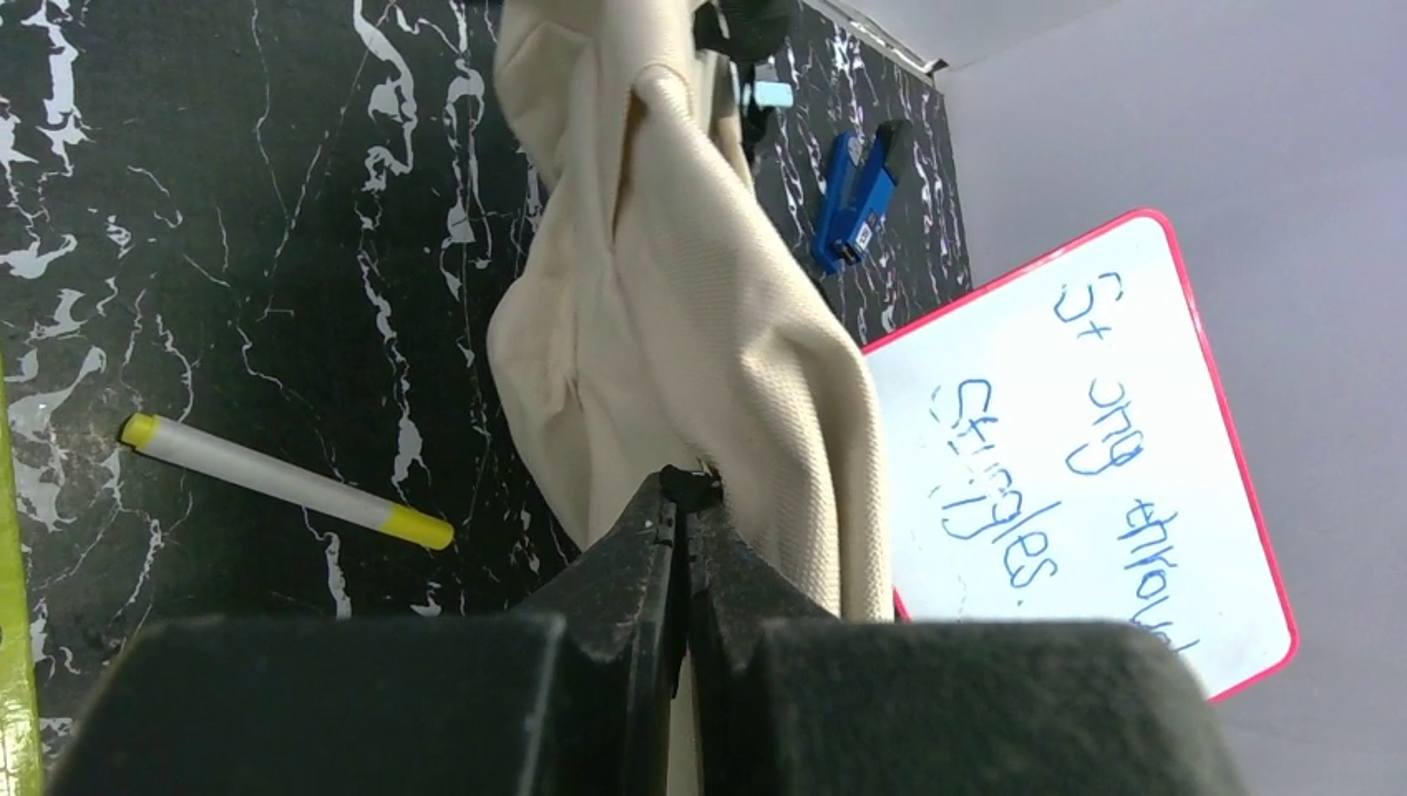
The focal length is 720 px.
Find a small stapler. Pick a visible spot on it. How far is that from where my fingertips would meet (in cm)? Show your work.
Where the fingertips would meet: pixel (679, 490), depth: about 14.9 cm
Small stapler: pixel (856, 183), depth: about 61.3 cm
Forward = object depth - fingertip depth = 61.3 - 14.9 = 46.4 cm
Right of the fingertips: about 14.5 cm
Down from the fingertips: about -20.7 cm
Straight-line distance = sqrt(forward^2 + right^2 + down^2) = sqrt(46.4^2 + 14.5^2 + (-20.7)^2) = 52.8 cm
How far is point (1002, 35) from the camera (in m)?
0.819
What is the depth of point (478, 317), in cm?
34.3
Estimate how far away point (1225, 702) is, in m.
0.745
